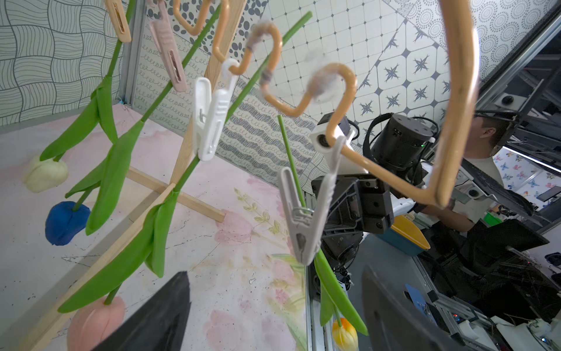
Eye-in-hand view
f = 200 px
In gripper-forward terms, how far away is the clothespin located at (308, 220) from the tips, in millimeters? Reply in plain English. Along where the gripper points, the separation between its tips and the clothespin located at (308, 220) is 25 mm.
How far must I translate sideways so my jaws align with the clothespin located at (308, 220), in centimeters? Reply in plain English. Laterally, the clothespin located at (308, 220) lies away from the gripper tips by 1.8 cm right.
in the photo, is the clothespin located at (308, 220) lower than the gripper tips No.
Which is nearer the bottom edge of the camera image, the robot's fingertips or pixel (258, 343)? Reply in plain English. Pixel (258, 343) is closer to the bottom edge than the robot's fingertips.
